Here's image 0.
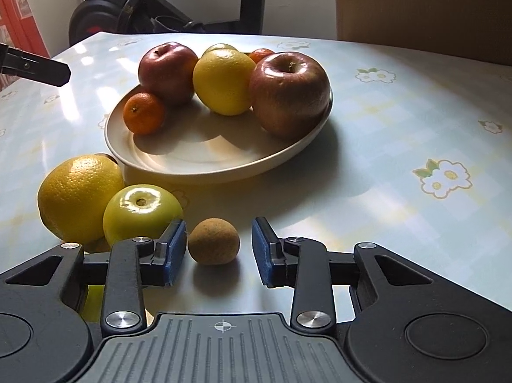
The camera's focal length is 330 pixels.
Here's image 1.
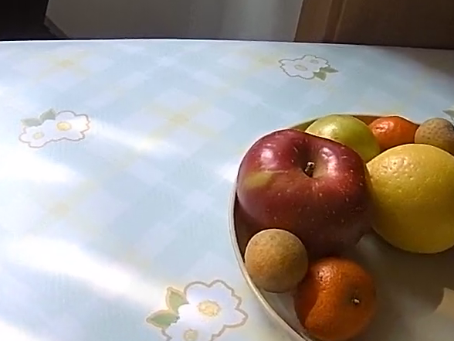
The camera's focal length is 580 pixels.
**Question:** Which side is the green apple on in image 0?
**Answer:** Left

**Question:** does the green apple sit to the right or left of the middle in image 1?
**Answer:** Right

